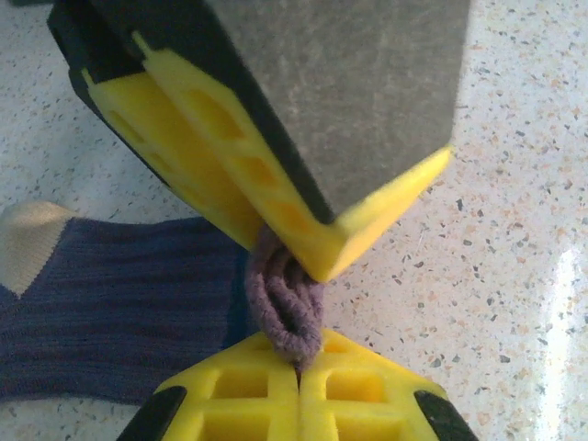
Prompt: How much extra distance from the camera does the sock at column 119, row 311 have compared with point column 220, row 385 in cm? Use a full sentence.
Response: Taking point column 220, row 385 as the reference, the sock at column 119, row 311 is farther away by 8.9 cm.

Prompt: is point column 40, row 39 nearer to camera compared to point column 506, row 132
Response: nope

Prompt: Is point column 316, row 284 nearer the camera than point column 40, row 201, or is it the reverse? Use a full sentence.
Response: In the comparison between point column 316, row 284 and point column 40, row 201, the closer to the camera is point column 316, row 284.

Prompt: Depth estimate for point column 213, row 228, please. (Unit: cm) Use a full sentence.
Response: Judging by eye, point column 213, row 228 is 16.4 cm from the camera.

